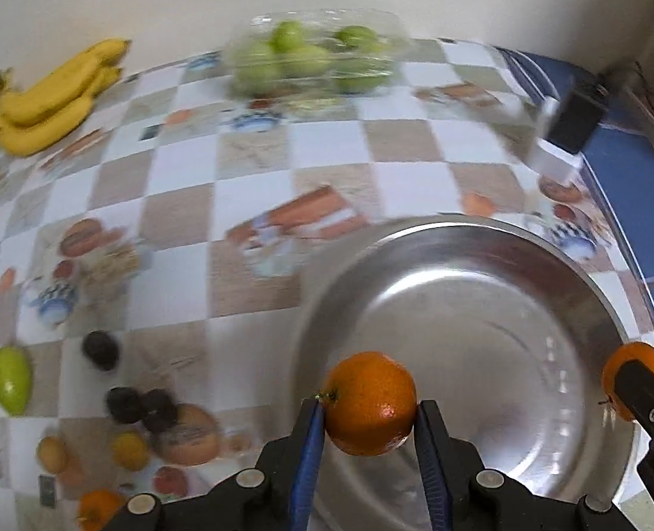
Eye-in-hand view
**Which one is more distant from the lens: pixel <387, 143> or pixel <477, 286>?**
pixel <387, 143>

**Depth reading at the steel bowl @ <508, 275>, in meters? Digits only.**
0.241

**What depth does the camera see pixel <603, 288> at, in meters? Digits only.**
0.242

**Checking: how far is the steel bowl @ <508, 275> from pixel <477, 286>, in meters? Digits only.**
0.026

**Can you tell how far pixel <115, 288> is from the camera, in meters? Digits only.**
0.253

**In the actual world, pixel <269, 415> is how far from pixel <603, 288>, in meters? Digits only.**
0.278

**How far from the camera would you say pixel <273, 193> is, in meters? Digits only.**
0.289

**Give me the range from the camera to pixel <327, 236>. Answer in meters. Digits only.**
0.268

